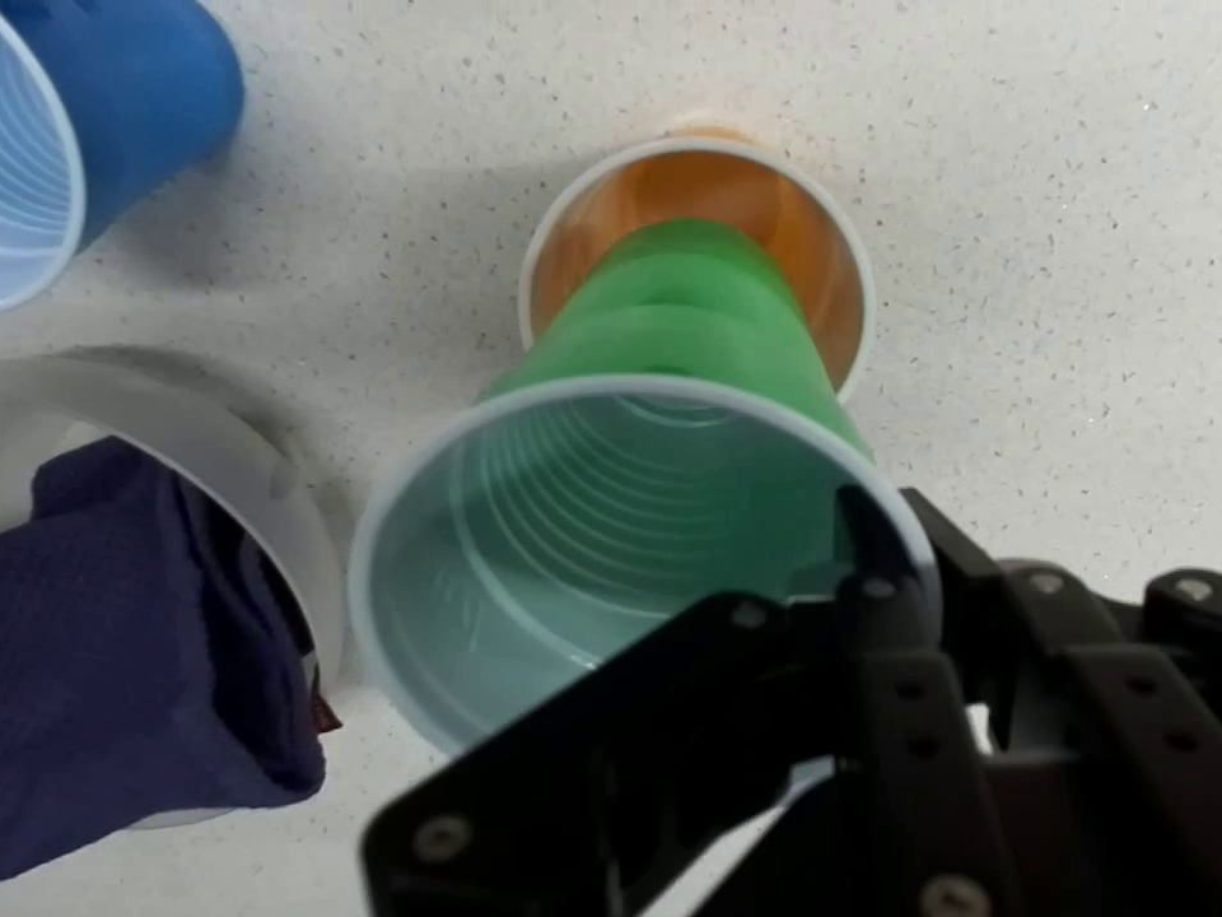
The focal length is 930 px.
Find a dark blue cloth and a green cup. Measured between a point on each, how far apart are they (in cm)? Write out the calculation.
Dark blue cloth: pixel (106, 702), depth ~ 35.5 cm
Green cup: pixel (620, 492), depth ~ 21.8 cm
Difference in the image plane ~ 22.6 cm
Depth difference = 35.5 - 21.8 = 13.7 cm
Straight-line distance = sqrt(difference in the image plane**2 + depth difference**2) = sqrt(22.6**2 + 13.7**2) = 26.4 cm
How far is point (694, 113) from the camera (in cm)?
33.2
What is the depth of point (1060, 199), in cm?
34.2
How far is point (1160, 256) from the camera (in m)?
0.350
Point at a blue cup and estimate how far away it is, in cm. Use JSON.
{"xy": [71, 97], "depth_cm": 22.7}
